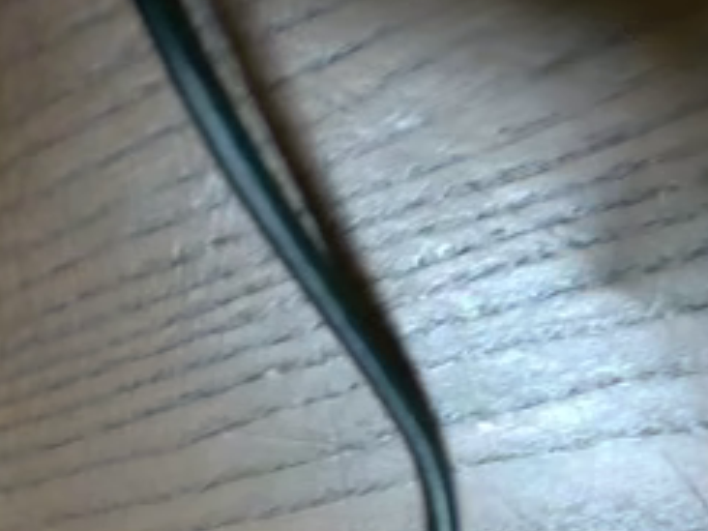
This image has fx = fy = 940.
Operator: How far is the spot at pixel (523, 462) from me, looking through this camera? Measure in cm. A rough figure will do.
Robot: about 13 cm
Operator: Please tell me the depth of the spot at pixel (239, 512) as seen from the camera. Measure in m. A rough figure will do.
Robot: about 0.14 m
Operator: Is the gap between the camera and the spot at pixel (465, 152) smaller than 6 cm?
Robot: no
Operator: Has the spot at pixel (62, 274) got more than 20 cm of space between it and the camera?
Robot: no
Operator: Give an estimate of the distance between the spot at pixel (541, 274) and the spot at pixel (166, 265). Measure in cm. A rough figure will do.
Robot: about 5 cm
